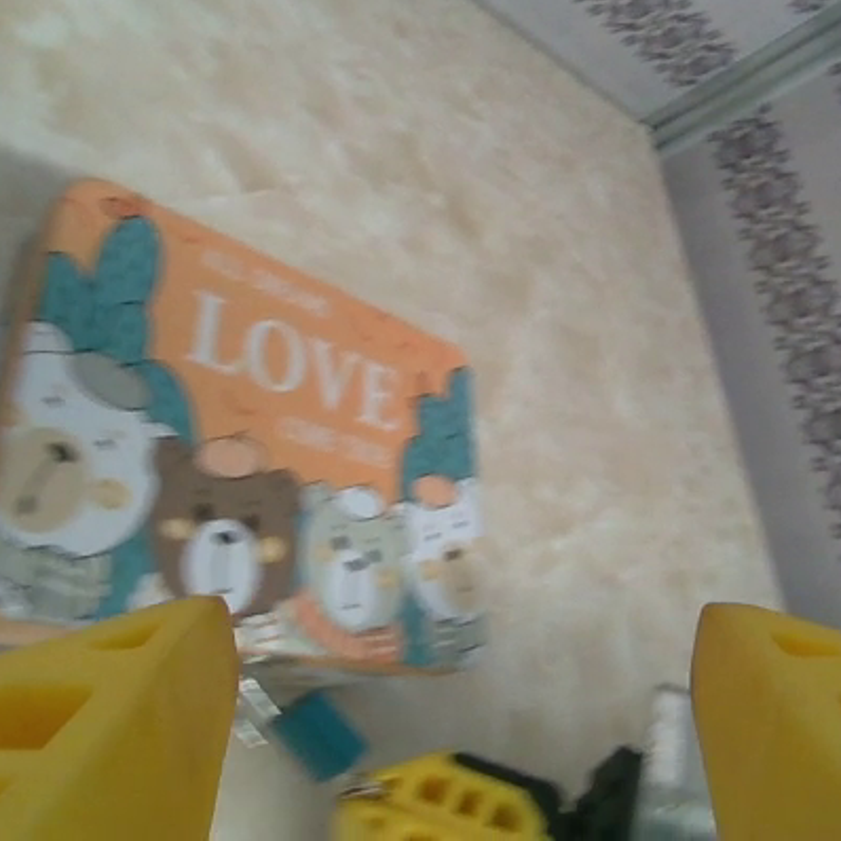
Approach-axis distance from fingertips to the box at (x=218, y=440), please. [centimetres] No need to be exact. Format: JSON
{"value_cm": 14}
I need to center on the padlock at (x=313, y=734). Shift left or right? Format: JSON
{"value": "left"}
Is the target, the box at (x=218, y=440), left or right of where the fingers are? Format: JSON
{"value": "left"}
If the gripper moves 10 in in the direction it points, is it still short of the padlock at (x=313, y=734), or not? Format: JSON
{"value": false}
